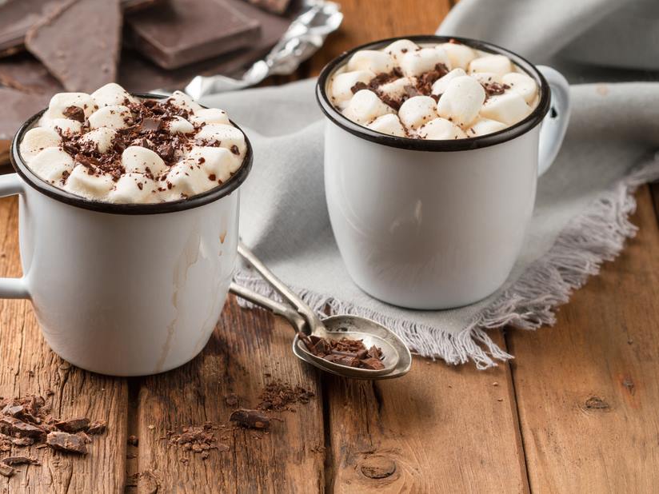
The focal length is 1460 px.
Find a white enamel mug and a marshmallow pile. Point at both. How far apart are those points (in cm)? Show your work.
White enamel mug: pixel (113, 268), depth ≈ 49.9 cm
Marshmallow pile: pixel (132, 145), depth ≈ 50.2 cm
Difference across the image ≈ 4.2 cm
Depth difference = 50.2 - 49.9 = 0.3 cm
Total distance = √(difference across the image² + depth difference²) = √(4.2² + 0.3²) = 4.2 cm
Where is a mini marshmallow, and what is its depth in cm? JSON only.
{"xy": [505, 108], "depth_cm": 53.5}
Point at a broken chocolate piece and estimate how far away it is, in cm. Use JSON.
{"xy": [191, 29], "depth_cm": 73.0}
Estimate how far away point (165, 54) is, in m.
0.711
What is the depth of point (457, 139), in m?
0.525
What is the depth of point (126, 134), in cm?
51.1
